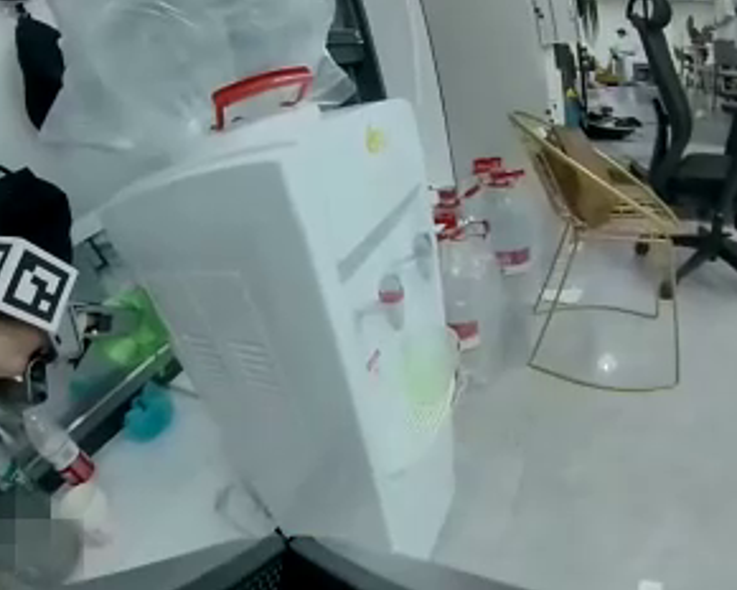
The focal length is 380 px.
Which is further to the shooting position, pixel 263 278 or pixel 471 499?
pixel 471 499

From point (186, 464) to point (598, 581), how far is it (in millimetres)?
861

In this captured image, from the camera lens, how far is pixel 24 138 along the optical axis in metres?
0.56

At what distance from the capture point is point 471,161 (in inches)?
69.80

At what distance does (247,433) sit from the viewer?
19.68 inches

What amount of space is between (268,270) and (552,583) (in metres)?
0.82

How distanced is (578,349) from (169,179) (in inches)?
50.94

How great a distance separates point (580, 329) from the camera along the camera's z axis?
1314 millimetres

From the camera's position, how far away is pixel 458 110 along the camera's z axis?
1.68 metres

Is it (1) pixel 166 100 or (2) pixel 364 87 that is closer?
(1) pixel 166 100

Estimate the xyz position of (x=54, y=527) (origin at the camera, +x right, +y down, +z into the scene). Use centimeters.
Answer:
(-48.7, 36.2, 40.7)

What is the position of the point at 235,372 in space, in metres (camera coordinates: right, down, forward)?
(-0.154, 0.089, 0.418)

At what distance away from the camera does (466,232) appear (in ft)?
3.49

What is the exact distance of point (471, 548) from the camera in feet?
2.39

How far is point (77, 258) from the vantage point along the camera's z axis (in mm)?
688

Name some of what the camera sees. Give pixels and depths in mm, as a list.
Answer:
- dispenser (285, 308): 323 mm

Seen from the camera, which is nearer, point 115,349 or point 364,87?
point 115,349

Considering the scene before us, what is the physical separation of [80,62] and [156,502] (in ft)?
2.17
